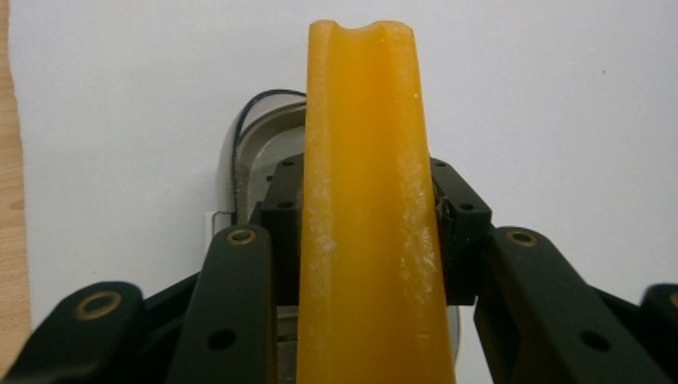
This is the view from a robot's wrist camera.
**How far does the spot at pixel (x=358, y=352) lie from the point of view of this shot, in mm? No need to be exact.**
72 mm

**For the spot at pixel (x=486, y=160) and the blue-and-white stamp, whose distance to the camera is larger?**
I don't see a blue-and-white stamp.

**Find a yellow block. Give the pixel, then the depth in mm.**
(x=368, y=210), 81 mm

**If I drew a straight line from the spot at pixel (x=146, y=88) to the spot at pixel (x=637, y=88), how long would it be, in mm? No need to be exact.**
325 mm

